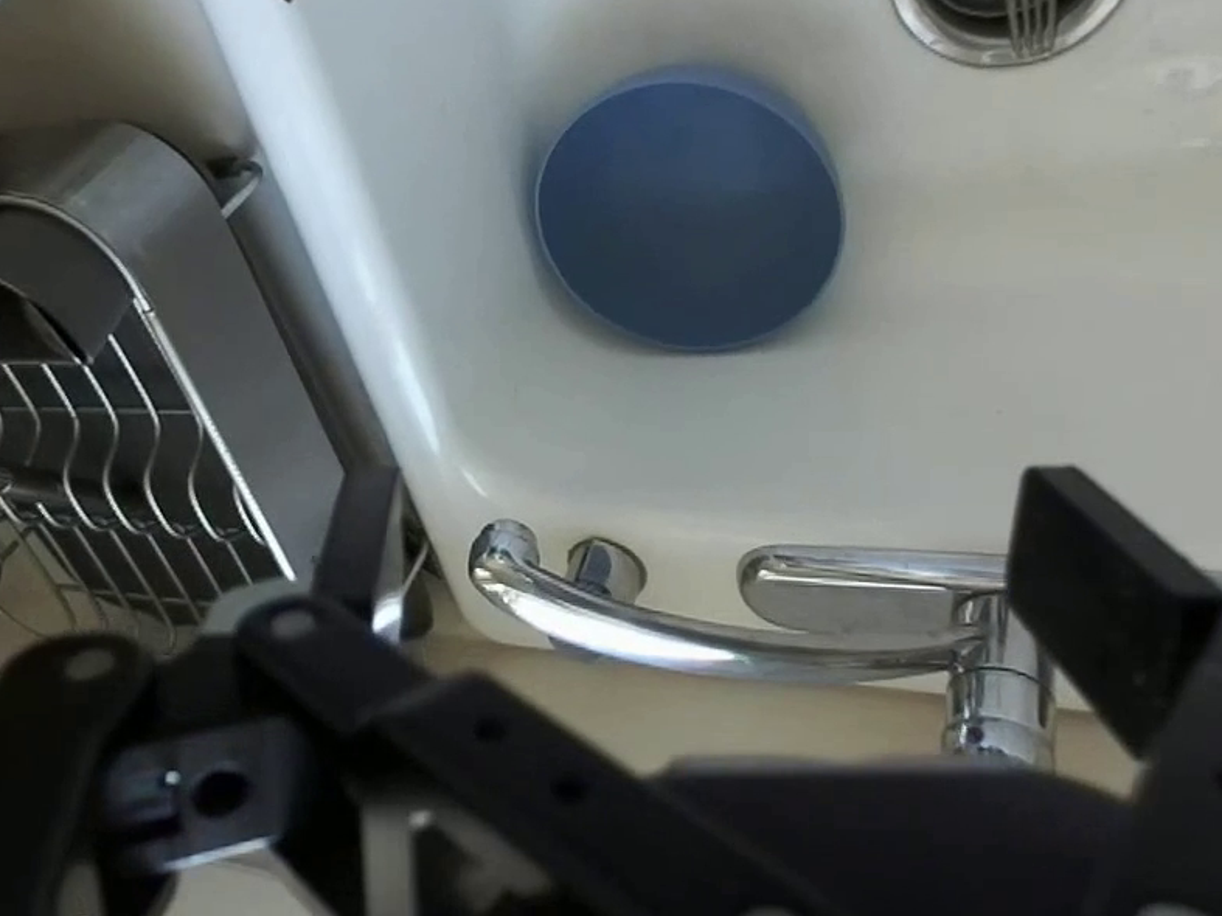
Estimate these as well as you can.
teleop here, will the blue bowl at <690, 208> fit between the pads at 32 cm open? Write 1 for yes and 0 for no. 1
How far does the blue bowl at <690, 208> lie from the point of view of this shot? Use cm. 67.4
